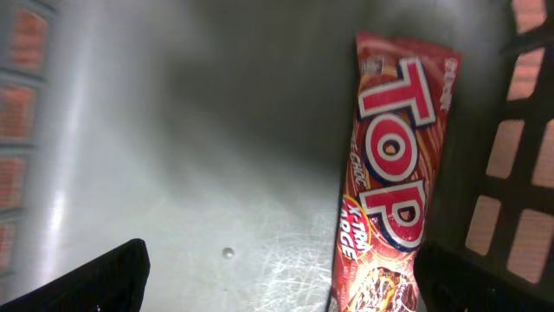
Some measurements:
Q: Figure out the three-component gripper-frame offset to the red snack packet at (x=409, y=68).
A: 7 cm to the right, 5 cm up, 8 cm forward
